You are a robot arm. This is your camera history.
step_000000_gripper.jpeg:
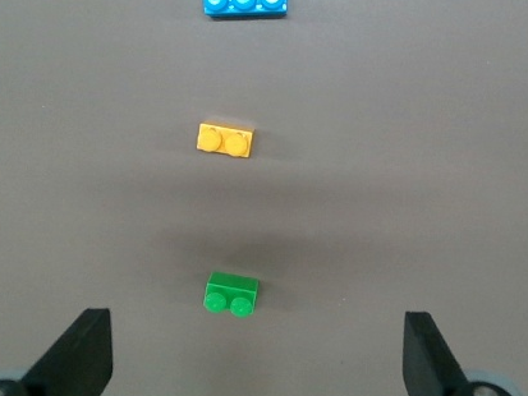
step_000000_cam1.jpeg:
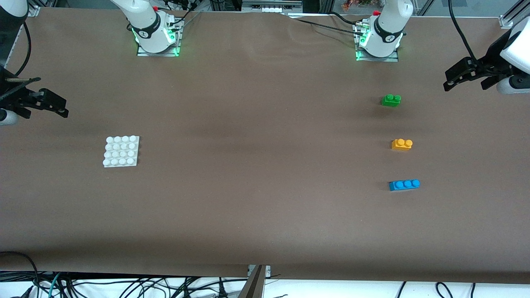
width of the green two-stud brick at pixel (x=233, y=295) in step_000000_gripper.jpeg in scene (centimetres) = 6
